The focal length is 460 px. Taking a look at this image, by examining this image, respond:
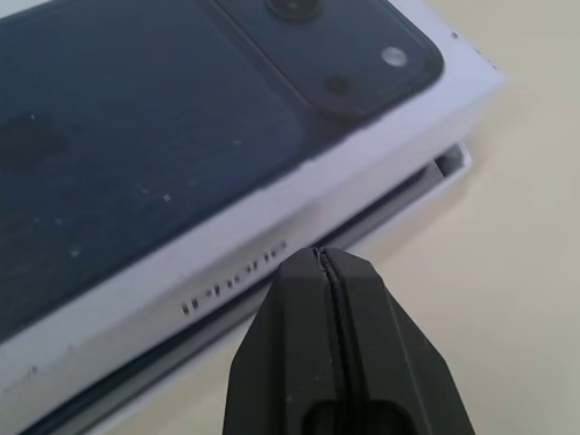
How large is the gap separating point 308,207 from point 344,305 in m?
0.043

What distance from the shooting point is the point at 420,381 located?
63 millimetres

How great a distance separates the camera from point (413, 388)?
0.198 feet

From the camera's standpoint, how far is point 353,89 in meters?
0.124

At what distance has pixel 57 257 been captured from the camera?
97 millimetres

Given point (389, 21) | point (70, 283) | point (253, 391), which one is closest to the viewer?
point (253, 391)

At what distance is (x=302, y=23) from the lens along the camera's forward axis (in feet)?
0.431

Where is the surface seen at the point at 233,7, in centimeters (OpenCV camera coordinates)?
(-1.6, -6.1, 13.3)

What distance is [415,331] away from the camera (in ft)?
0.233

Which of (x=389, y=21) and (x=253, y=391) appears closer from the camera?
(x=253, y=391)

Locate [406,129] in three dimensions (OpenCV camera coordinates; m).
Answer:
(0.032, -0.024, 0.125)

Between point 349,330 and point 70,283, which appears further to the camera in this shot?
point 70,283

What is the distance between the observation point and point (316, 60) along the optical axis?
126mm

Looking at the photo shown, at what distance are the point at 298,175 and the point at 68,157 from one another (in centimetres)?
5.5

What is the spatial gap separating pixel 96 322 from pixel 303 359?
0.054m

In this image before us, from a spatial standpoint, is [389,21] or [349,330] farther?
[389,21]

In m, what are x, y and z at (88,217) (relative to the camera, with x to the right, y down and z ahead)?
(-0.046, 0.000, 0.101)

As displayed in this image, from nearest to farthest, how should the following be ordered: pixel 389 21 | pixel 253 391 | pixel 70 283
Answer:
pixel 253 391
pixel 70 283
pixel 389 21

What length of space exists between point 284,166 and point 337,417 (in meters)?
0.066

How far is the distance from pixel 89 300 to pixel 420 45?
113mm

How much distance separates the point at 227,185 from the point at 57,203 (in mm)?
39

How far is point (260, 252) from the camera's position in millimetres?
113

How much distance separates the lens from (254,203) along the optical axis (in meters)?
0.108
